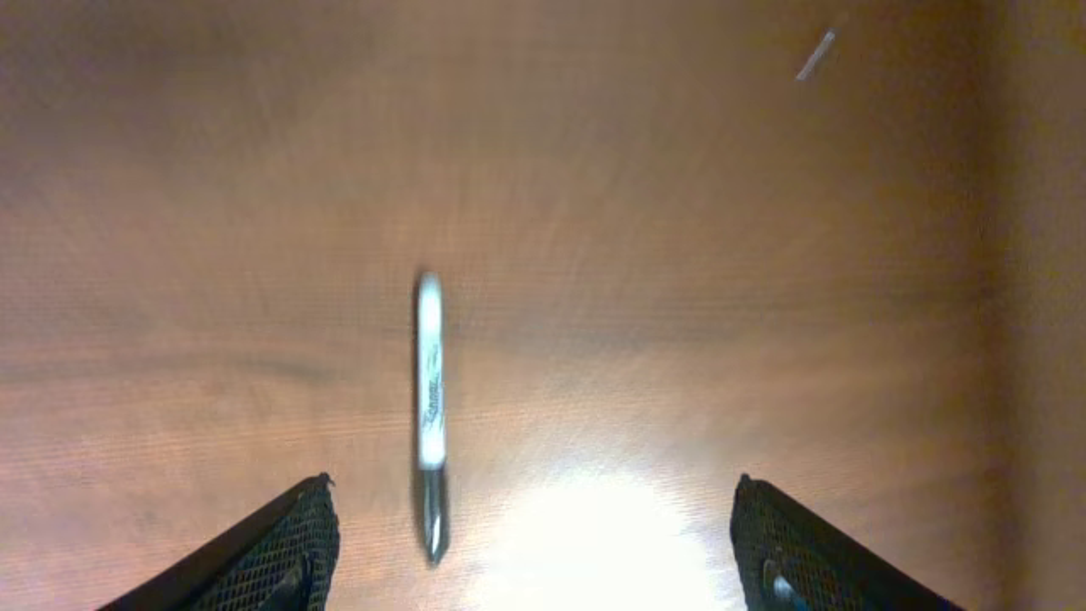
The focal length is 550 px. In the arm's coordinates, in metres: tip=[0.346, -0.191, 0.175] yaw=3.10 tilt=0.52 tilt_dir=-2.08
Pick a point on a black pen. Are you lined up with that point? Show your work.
Black pen: at (431, 384)
Going straight down, the gripper lands at: (447, 384)
Offset right in the picture ≈ -0.008 m
Offset up in the picture ≈ 0.002 m
Picture right, in the arm's axes = (cos(yaw), sin(yaw)) = (cos(3.10), sin(3.10)) = (-0.999, 0.042)
Picture up, in the arm's axes = (-sin(yaw), cos(yaw)) = (-0.042, -0.999)
Move = offset right × picture right + offset up × picture up = -0.008 × (-0.999, 0.042) + 0.002 × (-0.042, -0.999) = (0.008, -0.002) m
Goal = tip + move = (0.346, -0.191) + (0.008, -0.002) = (0.354, -0.193) m
Distance to move = √(0.008² + (-0.002)²) = 0.008 m
Lined up (within 0.02 m)? 0.008 < 0.02, so yes
